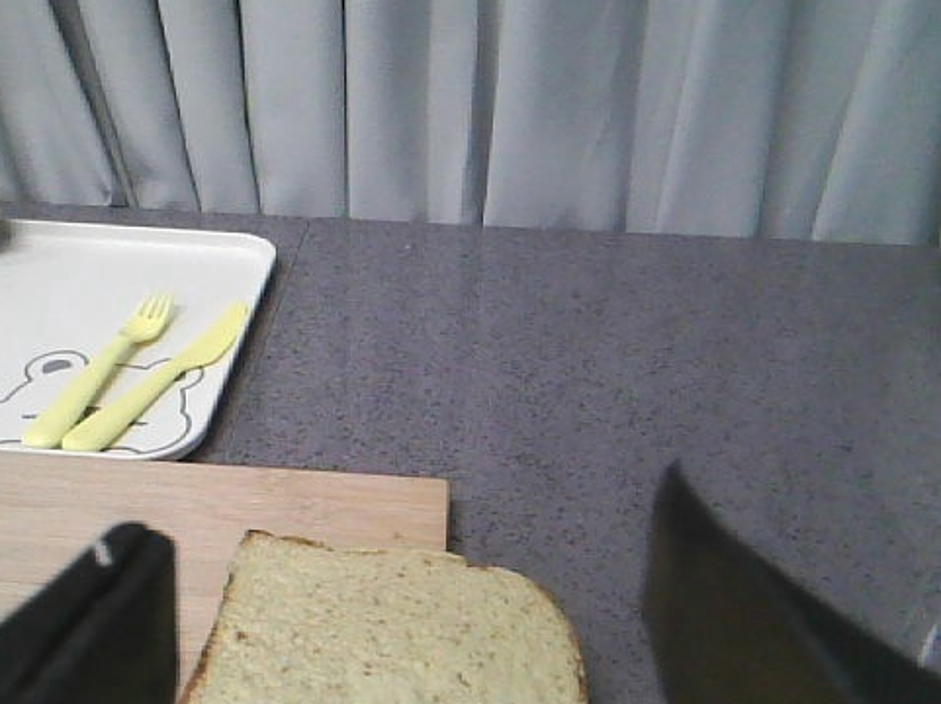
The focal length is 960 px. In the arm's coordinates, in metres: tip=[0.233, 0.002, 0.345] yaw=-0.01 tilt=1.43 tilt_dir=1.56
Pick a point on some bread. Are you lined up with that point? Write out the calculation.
Bread: pixel (386, 673)
Going straight down, the gripper lands: below the image
Gap right in the image ≈ -0.009 m
Gap up in the image ≈ 0.159 m
Image right, in the arm's axes = (cos(yaw), sin(yaw)) = (cos(-0.01), sin(-0.01)) = (1.000, -0.010)
Image up, in the arm's axes = (-sin(yaw), cos(yaw)) = (0.010, 1.000)
Move = gap right * image right + gap up * image up = -0.009 * (1.000, -0.010) + 0.159 * (0.010, 1.000) = (-0.007, 0.159) m
Target = tip + move = (0.233, 0.002) + (-0.007, 0.159) = (0.226, 0.161) m
Distance to move = sqrt((-0.007)^2 + 0.159^2) = 0.159 m
Lined up (within 0.02 m)? 0.159 >= 0.02, so no
